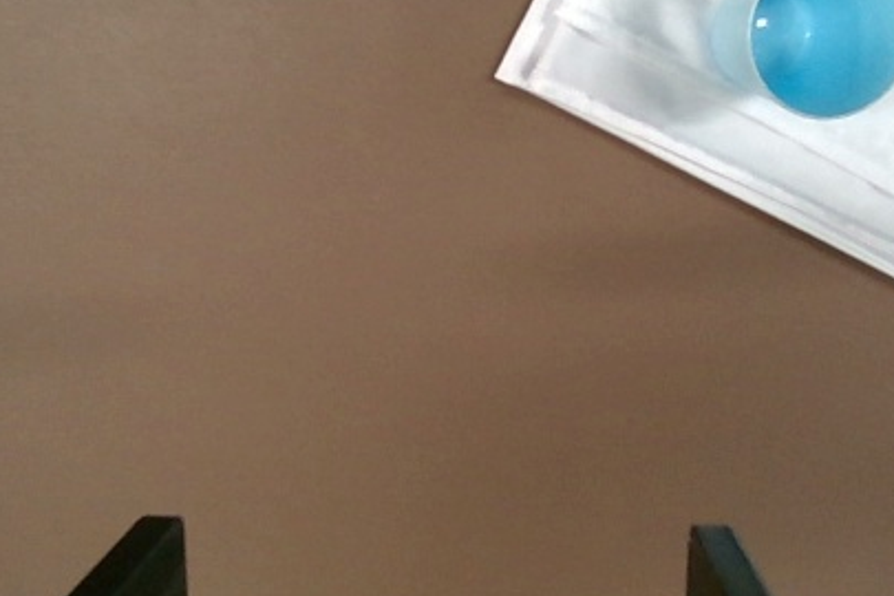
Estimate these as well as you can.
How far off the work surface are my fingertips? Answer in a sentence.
The tips are 31.0 centimetres up.
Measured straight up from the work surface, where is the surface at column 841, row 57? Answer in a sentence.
Its height is 4.4 centimetres.
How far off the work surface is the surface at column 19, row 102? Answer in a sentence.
It's 0.0 centimetres up.
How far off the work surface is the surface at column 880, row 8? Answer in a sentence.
Its height is 6.6 centimetres.
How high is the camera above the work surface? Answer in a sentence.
The camera is at 45.7 centimetres.
